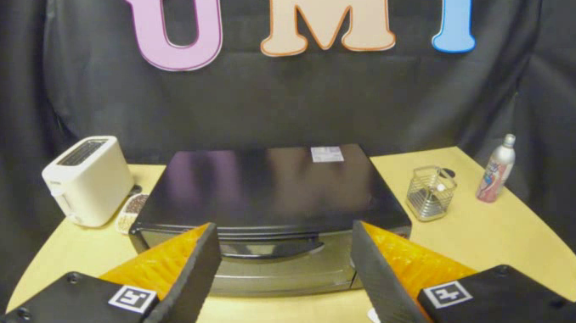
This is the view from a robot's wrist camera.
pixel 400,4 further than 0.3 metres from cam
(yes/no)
yes

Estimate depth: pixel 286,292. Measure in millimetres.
387

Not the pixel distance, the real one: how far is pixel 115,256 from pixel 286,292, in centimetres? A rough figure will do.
34

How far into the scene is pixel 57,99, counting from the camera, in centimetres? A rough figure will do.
66

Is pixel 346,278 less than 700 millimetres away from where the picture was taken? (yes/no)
yes

